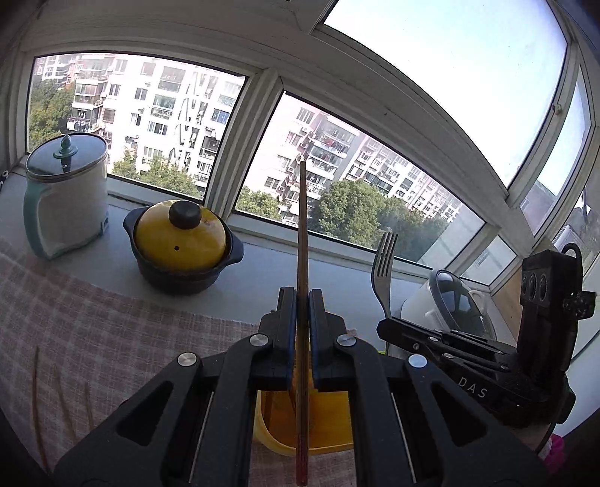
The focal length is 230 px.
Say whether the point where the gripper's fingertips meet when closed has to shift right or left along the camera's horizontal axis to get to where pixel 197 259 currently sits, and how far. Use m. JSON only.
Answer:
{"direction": "left", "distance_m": 0.139}

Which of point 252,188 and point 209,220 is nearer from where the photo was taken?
point 209,220

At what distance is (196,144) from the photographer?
0.398 m

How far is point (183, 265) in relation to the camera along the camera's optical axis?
276 mm

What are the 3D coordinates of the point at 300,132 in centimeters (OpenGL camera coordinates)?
(0.0, 20.2, -42.0)

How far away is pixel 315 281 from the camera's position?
50.2 cm

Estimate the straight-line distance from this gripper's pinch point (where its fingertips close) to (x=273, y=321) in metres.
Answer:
0.039

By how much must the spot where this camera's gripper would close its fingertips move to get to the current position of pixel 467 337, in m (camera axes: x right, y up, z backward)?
(0.151, -0.057, -0.024)

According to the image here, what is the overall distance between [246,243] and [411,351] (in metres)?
0.413

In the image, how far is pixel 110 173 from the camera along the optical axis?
38.7cm

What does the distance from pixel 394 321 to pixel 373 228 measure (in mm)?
485

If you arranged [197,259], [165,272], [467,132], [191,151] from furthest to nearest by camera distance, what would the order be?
[467,132] > [191,151] > [197,259] > [165,272]

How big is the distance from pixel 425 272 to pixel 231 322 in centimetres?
72.2

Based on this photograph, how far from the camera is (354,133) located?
43.3 cm

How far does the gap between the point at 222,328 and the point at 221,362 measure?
277 millimetres

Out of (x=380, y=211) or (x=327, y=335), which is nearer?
(x=327, y=335)

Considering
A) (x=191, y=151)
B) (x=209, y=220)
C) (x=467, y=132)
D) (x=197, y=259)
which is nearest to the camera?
(x=197, y=259)

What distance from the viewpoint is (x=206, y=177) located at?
0.449 meters

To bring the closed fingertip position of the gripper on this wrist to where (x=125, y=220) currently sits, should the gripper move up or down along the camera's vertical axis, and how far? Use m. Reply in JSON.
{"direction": "up", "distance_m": 0.059}

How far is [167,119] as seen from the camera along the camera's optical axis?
0.352 metres

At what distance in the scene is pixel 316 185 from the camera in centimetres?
50.8

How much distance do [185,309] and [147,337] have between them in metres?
0.080

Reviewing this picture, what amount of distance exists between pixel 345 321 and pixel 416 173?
394 millimetres

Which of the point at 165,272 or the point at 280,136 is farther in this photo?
the point at 280,136

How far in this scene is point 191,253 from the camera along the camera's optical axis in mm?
288

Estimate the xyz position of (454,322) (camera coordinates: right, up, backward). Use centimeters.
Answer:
(28.7, -16.1, -34.0)

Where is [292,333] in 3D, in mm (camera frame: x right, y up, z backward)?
(-3, -38, -85)
